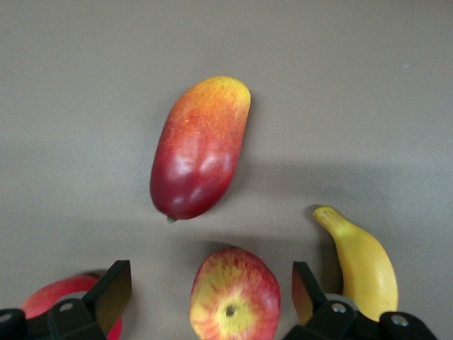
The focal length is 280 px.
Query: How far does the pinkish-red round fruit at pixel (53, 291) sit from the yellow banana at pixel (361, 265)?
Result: The real-world distance between the yellow banana at pixel (361, 265) and the pinkish-red round fruit at pixel (53, 291) is approximately 24 centimeters.
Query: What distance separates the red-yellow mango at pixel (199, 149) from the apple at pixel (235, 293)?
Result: In the real scene, the red-yellow mango at pixel (199, 149) and the apple at pixel (235, 293) are separated by 10 centimeters, point to point.
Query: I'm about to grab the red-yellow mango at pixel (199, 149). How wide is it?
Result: A gripper closing on the red-yellow mango at pixel (199, 149) needs an opening of about 6 centimeters.
